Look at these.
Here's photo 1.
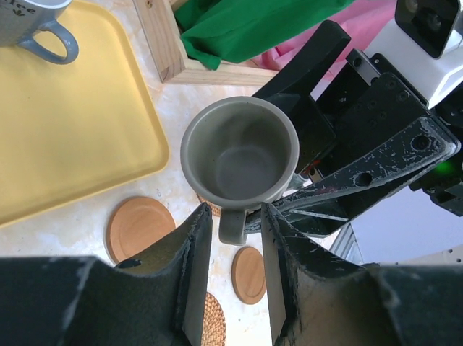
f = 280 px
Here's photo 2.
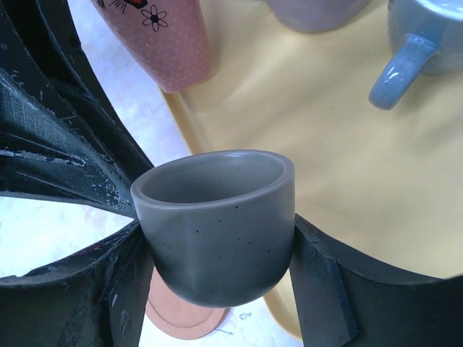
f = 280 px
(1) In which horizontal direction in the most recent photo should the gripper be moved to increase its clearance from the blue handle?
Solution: left
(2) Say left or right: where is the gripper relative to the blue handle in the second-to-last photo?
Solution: right
